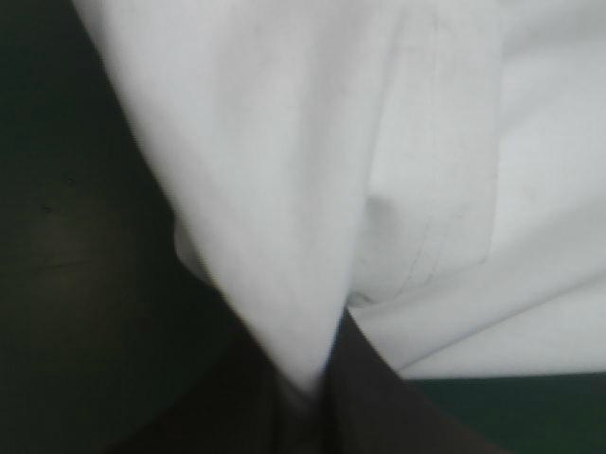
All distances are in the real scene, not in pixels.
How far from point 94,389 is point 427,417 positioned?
151 mm

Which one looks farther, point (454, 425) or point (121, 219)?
point (121, 219)

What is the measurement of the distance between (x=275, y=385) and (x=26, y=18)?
0.151m

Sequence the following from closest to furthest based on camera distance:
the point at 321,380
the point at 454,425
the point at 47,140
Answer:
the point at 454,425 → the point at 321,380 → the point at 47,140

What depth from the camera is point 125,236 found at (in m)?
0.170

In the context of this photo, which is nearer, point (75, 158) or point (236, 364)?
point (236, 364)

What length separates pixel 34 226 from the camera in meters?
0.168

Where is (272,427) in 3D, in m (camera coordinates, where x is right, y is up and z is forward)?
(-0.004, -0.034, 0.071)

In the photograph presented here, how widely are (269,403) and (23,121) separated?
142 millimetres

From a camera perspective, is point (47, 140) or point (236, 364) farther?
point (47, 140)

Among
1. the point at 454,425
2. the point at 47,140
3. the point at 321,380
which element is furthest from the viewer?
the point at 47,140

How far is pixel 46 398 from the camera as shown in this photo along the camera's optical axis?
0.176 meters

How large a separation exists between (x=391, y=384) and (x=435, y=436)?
1.5 centimetres

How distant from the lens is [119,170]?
167 millimetres

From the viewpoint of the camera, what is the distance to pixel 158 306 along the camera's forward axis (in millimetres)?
174

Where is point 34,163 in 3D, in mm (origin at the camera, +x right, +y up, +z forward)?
(-92, 14, 165)

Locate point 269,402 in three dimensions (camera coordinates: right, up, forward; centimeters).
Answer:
(-0.5, -3.0, 7.2)

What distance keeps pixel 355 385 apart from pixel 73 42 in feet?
0.484

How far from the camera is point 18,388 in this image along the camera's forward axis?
17.5 cm

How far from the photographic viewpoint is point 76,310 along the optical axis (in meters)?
0.173

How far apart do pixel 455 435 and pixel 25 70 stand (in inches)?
6.66

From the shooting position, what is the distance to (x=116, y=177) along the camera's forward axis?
0.548 ft

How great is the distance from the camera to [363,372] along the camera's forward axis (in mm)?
80
